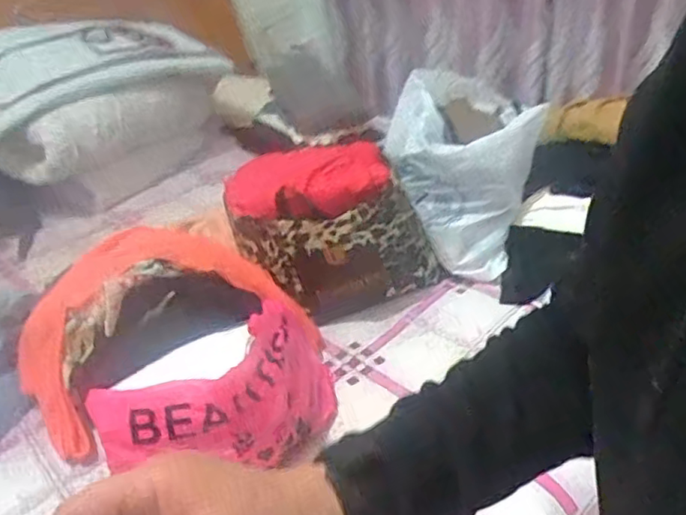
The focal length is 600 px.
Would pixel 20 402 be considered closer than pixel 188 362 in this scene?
No

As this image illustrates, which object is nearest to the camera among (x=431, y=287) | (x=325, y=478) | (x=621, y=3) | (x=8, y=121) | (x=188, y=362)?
(x=325, y=478)

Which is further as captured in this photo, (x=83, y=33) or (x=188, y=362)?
(x=83, y=33)

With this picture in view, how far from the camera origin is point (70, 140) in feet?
5.32

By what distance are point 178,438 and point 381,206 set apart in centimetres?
54.1

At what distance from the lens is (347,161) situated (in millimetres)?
1156

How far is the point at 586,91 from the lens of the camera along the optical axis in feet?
7.69

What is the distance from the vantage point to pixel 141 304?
0.90 metres

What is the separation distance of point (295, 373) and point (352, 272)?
0.826ft

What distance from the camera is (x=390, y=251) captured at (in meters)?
1.17

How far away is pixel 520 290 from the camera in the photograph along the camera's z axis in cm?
121.2

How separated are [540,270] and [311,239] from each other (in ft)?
1.62

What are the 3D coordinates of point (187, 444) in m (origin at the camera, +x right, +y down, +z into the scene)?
(-0.195, 0.235, 0.758)

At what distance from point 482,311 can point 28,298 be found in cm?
87.8

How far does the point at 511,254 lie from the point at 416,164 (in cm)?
29.2

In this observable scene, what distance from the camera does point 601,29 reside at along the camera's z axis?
7.350 ft

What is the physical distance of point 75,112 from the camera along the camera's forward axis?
1.59 meters

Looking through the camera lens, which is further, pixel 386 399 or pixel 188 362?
pixel 386 399

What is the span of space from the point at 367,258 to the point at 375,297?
123 millimetres

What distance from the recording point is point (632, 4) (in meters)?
2.15

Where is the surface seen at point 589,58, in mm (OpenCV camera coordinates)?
(969, -781, 2315)

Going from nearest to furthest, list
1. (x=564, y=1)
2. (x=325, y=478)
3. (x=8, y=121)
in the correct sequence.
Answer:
(x=325, y=478) < (x=8, y=121) < (x=564, y=1)

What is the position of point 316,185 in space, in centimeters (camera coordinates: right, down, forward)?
(-4.8, -13.2, 110.3)
